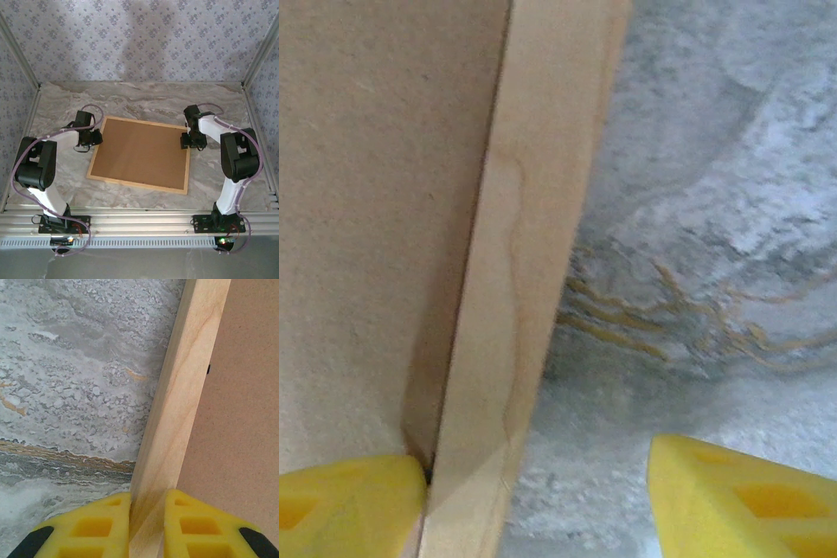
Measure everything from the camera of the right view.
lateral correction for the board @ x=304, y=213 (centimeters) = left by 3.8
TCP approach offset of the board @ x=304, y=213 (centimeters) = 0.8
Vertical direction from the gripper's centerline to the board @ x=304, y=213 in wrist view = up
